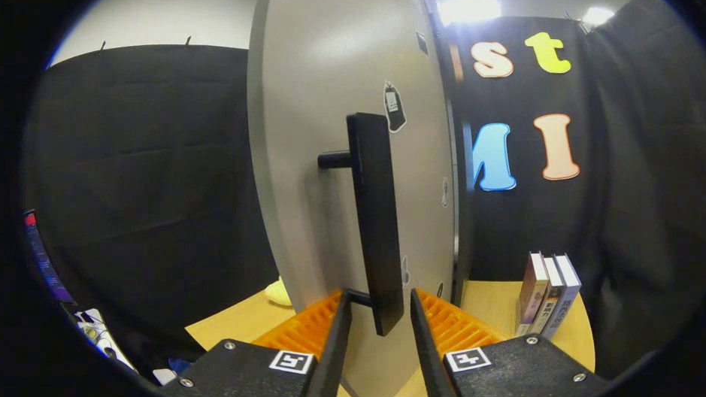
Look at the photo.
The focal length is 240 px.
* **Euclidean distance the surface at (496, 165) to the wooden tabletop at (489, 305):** 25.0 inches
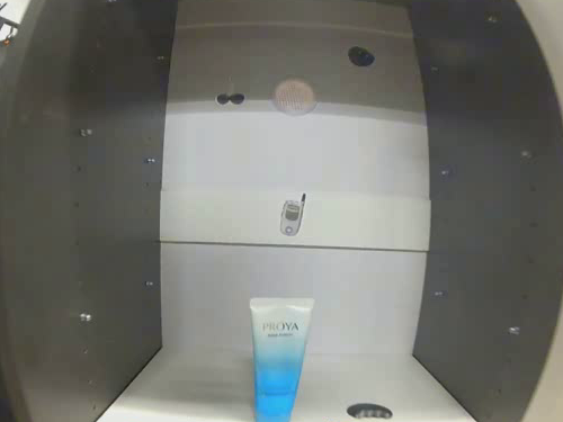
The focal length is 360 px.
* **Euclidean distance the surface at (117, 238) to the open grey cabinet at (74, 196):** 3.5 inches
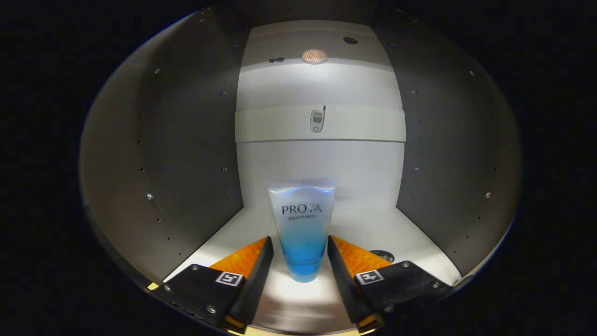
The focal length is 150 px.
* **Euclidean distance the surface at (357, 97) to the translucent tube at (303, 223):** 11.2 inches
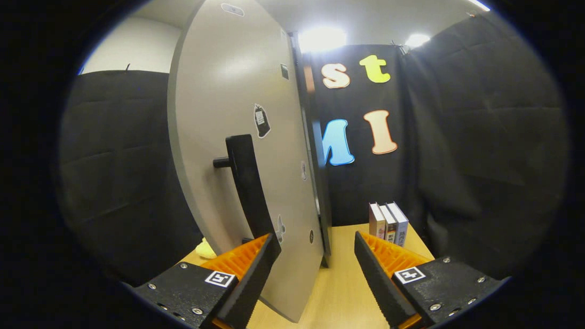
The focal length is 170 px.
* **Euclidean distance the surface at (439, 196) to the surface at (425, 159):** 10.8 inches
